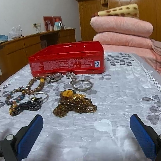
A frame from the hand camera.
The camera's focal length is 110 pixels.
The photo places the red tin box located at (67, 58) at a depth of 0.298 m.
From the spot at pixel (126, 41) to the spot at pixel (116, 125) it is 0.973 m.
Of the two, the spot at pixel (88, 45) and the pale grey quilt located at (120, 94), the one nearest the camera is the pale grey quilt located at (120, 94).
